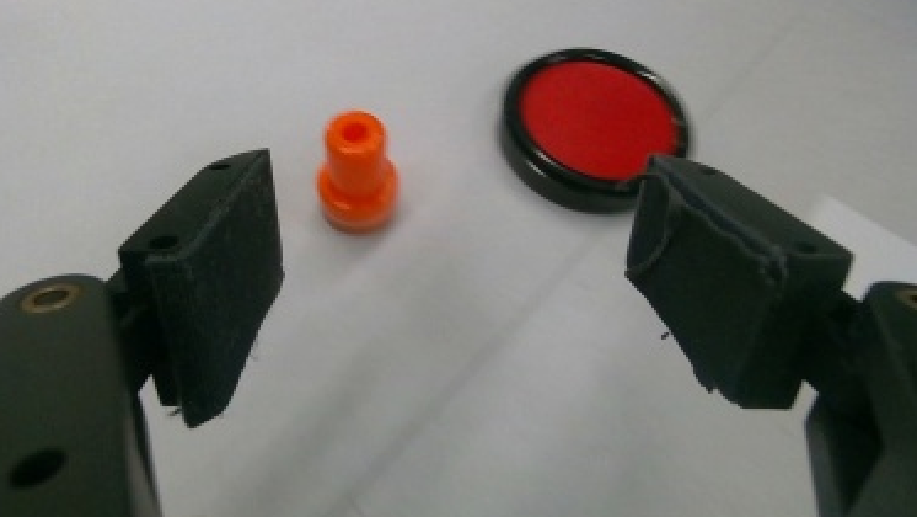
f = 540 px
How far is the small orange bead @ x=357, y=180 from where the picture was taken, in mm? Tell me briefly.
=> Along the camera's viewing axis, the small orange bead @ x=357, y=180 is 158 mm out.
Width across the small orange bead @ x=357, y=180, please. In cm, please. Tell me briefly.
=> The true width of the small orange bead @ x=357, y=180 is 2.3 cm.
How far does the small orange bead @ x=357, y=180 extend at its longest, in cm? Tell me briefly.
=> The estimated length of the small orange bead @ x=357, y=180 is 3.7 cm.
